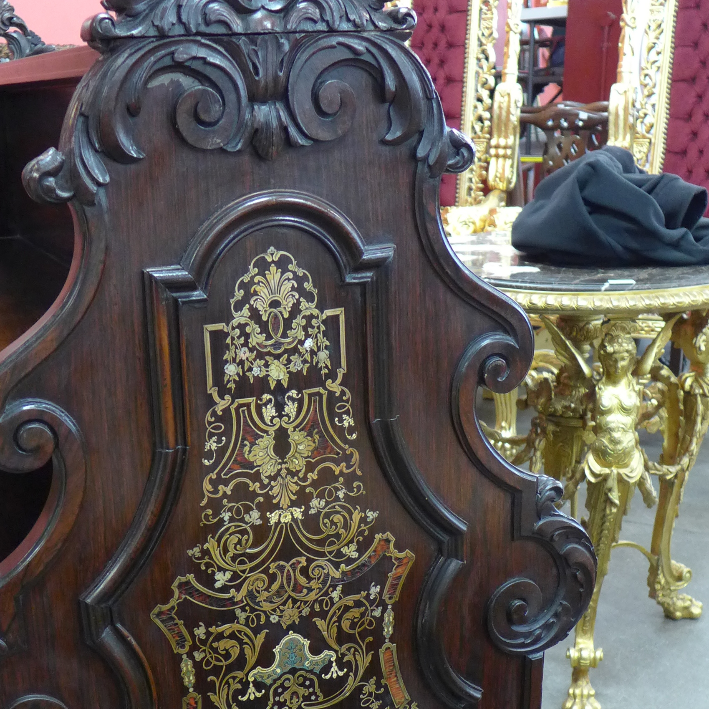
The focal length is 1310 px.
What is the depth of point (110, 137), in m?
1.148
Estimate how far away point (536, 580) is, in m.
1.414
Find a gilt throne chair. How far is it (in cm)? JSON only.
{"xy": [462, 16], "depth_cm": 359.9}
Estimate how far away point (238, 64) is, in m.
1.176
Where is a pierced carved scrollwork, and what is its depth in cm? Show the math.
Pixel: (242, 103)
Edge pixels: (27, 166), (431, 87)
Span in pixels = sqrt((431 - 27)^2 + (166 - 87)^2) = 412 px
Real span ≈ 37.2 cm
Depth = focal length * real span / span in pixels = 1310 * 37.2 / 412 = 118.3 cm
